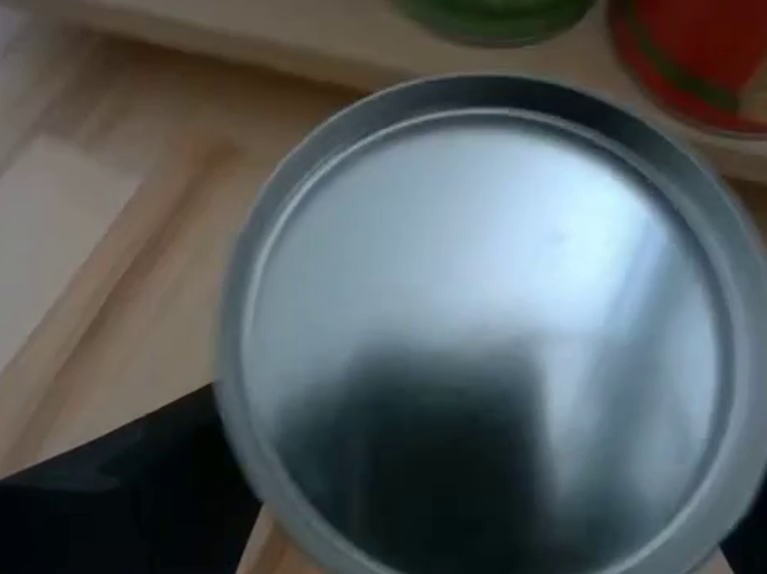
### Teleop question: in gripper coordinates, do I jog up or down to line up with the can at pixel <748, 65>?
up

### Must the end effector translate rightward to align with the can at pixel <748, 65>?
yes

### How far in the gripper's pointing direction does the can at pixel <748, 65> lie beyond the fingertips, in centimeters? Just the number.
4.0

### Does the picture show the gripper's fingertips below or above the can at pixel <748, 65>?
below

